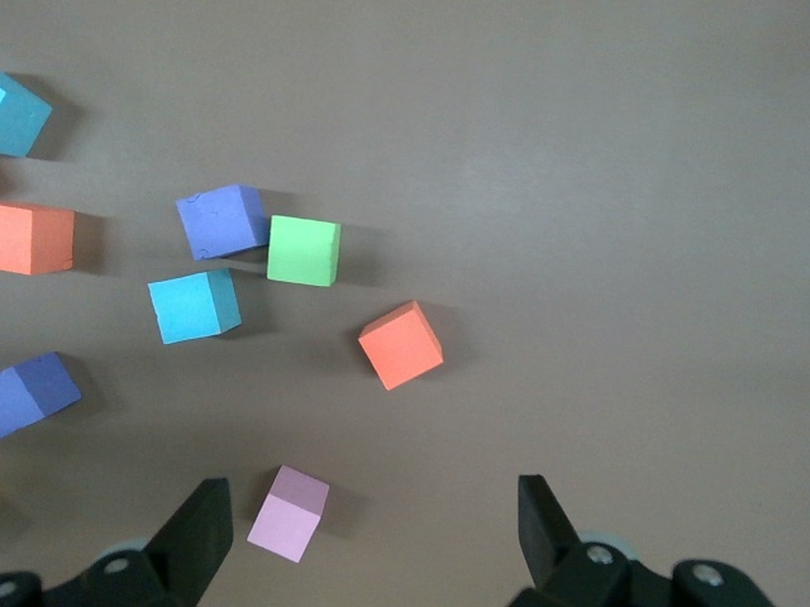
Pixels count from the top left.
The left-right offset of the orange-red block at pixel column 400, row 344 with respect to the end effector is 7 millimetres right.
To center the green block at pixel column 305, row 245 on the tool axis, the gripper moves 81 millimetres left and 81 millimetres up.
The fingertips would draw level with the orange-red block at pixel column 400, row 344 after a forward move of 305 millimetres.
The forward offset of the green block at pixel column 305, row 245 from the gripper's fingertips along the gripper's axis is 302 millimetres.
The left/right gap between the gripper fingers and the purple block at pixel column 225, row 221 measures 155 millimetres left.
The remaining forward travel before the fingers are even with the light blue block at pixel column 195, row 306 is 309 millimetres.
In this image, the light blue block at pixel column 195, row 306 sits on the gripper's left.
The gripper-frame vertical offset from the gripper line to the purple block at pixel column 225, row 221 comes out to 103 millimetres up.
